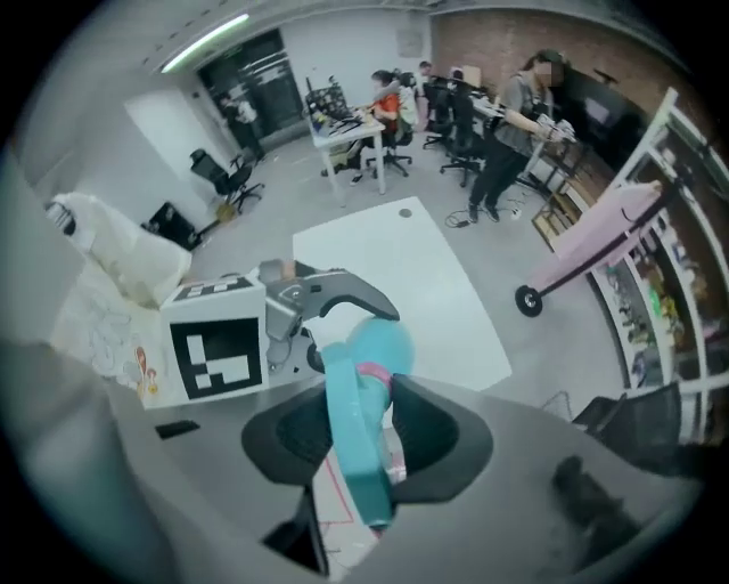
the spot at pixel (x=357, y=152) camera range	1.7 m
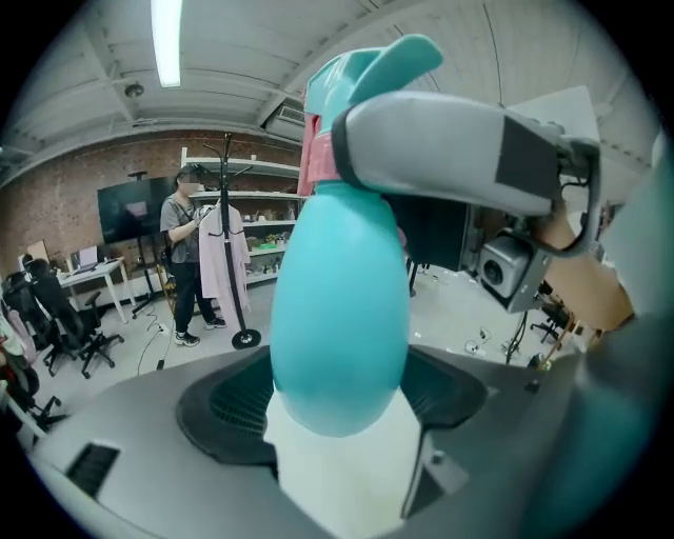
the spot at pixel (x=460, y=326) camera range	1.8 m
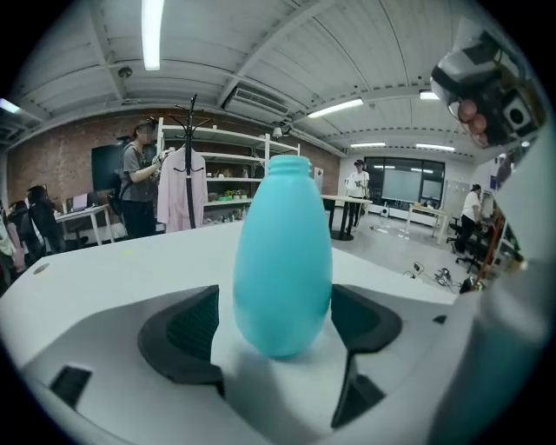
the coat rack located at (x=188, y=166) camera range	1.0 m
